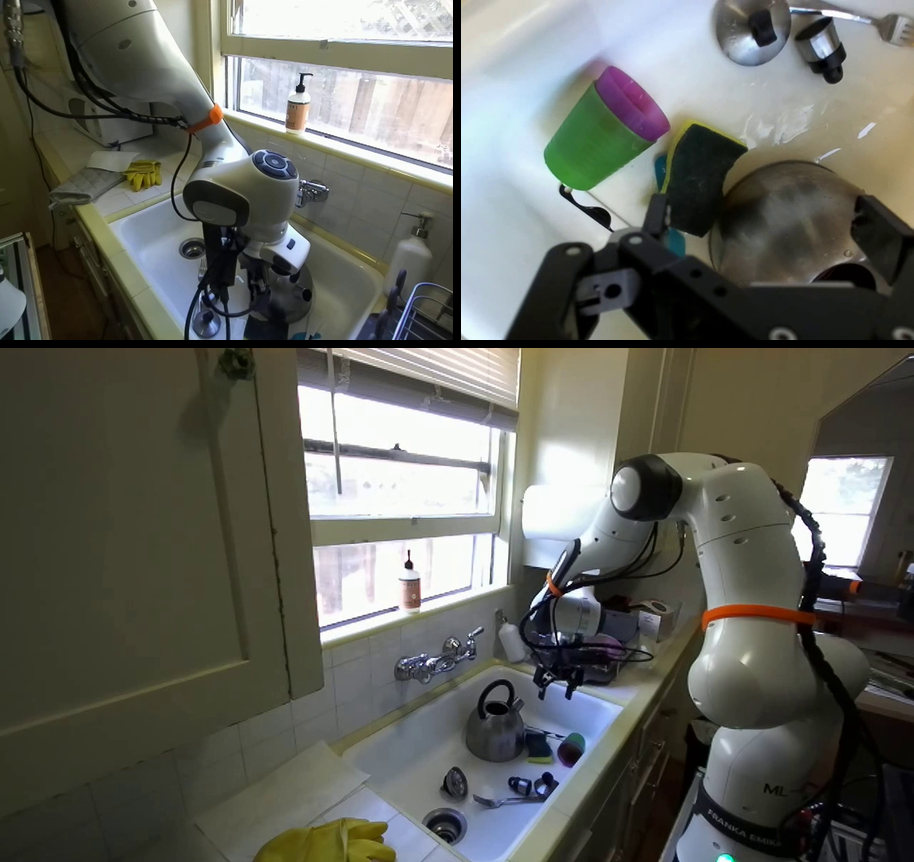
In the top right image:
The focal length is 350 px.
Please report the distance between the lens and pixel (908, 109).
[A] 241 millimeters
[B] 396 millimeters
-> [B] 396 millimeters
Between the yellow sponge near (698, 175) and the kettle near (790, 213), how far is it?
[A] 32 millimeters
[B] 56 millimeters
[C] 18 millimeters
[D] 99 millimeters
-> [D] 99 millimeters
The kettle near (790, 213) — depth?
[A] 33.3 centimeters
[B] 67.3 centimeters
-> [A] 33.3 centimeters
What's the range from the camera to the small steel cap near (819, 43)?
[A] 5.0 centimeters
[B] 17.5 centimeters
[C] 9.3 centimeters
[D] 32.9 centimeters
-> [D] 32.9 centimeters
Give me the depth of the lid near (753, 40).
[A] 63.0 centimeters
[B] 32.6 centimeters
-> [B] 32.6 centimeters
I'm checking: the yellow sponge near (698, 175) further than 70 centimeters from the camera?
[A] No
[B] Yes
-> [A] No
